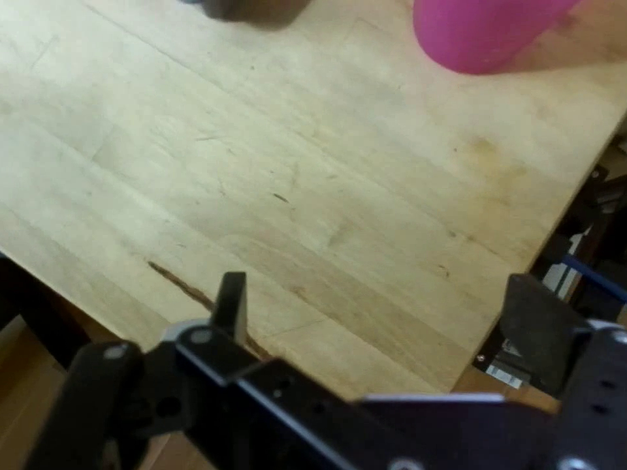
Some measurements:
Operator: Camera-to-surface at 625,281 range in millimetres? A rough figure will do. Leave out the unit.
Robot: 871
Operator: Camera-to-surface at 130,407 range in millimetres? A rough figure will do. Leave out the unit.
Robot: 100
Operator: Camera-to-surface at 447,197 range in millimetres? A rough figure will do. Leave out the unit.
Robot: 246
